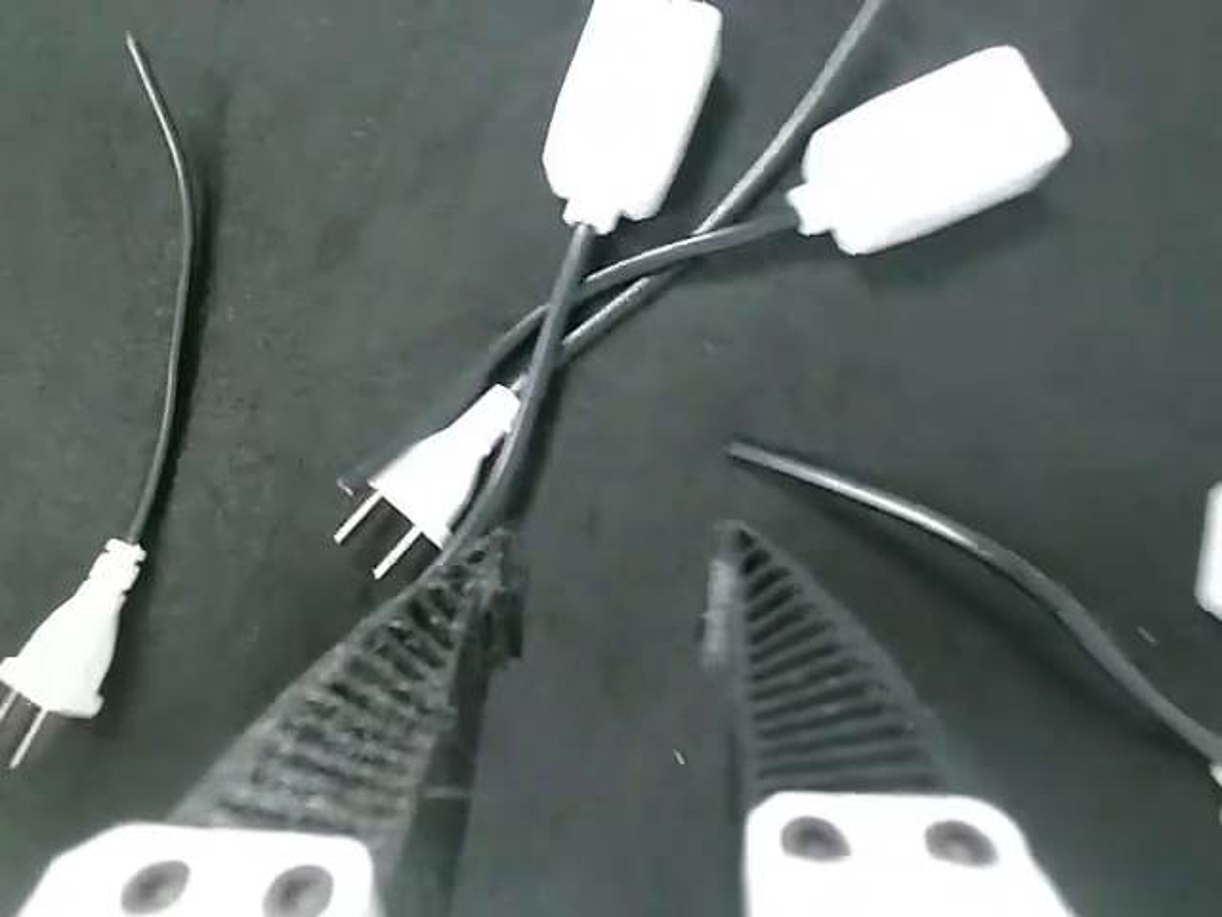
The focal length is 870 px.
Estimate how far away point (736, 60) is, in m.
0.22
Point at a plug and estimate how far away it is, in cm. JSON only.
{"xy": [430, 478], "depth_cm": 20.2}
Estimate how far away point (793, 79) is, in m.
0.22
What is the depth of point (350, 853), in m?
0.07
